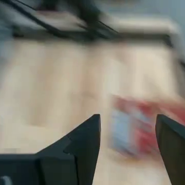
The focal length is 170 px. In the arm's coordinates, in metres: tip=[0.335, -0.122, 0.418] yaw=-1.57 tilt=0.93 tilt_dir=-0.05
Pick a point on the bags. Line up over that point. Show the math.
Bags: pixel (144, 128)
Going straight down, the gripper lands at: (105, 179)
Offset right in the picture ≈ 0.112 m
Offset up in the picture ≈ 0.137 m
Picture right, in the arm's axes = (cos(yaw), sin(yaw)) = (cos(-1.57), sin(-1.57)) = (0.001, -1.000)
Picture up, in the arm's axes = (-sin(yaw), cos(yaw)) = (1.000, 0.001)
Move = offset right * picture right + offset up * picture up = 0.112 * (0.001, -1.000) + 0.137 * (1.000, 0.001) = (0.137, -0.112) m
New position = tip + move = (0.335, -0.122) + (0.137, -0.112) = (0.472, -0.234) m
Length of the move = sqrt(0.137^2 + (-0.112)^2) = 0.177 m
Lined up already (within 0.02 m)? 0.177 >= 0.02, so no
